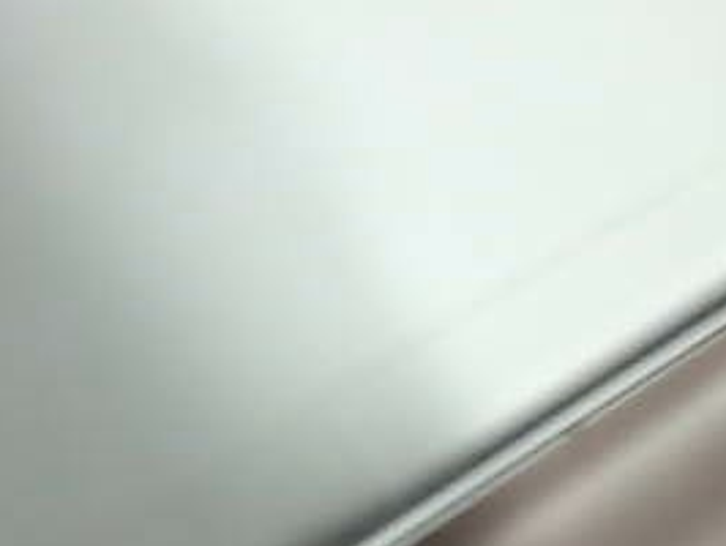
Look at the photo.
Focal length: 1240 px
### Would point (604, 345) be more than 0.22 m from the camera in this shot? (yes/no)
No

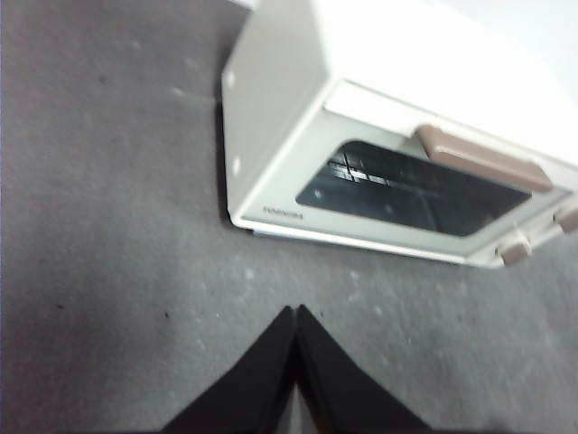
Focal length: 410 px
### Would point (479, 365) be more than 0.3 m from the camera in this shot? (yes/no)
Yes

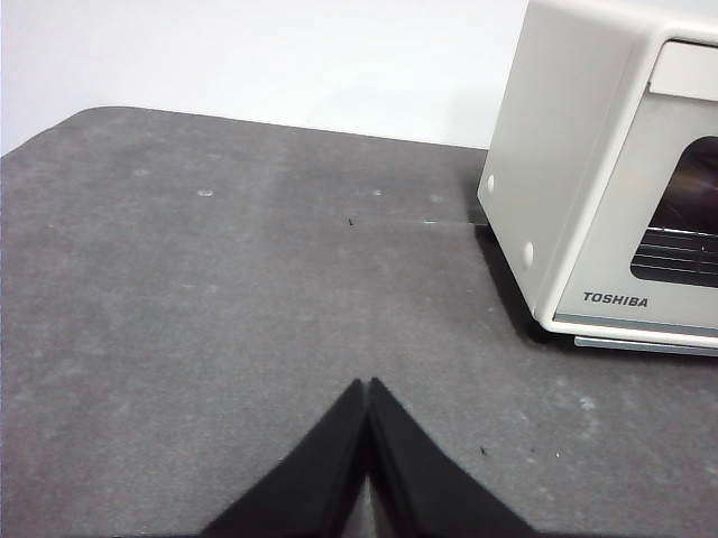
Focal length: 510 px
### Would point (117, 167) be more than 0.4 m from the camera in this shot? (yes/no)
Yes

